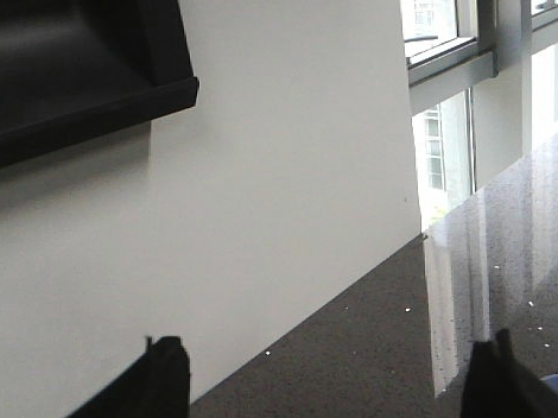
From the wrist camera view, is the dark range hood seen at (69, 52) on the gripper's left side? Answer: yes
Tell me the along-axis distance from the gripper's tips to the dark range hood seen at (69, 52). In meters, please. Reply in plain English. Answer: Ignoring sideways offset, the dark range hood seen at (69, 52) is ahead of the fingertips along the tool axis by 0.324 meters.
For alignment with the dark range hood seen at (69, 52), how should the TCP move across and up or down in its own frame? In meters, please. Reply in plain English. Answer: The alignment correction needed for the dark range hood seen at (69, 52) in the gripper's frame is 0.174 meters to the left and 0.033 meters up.
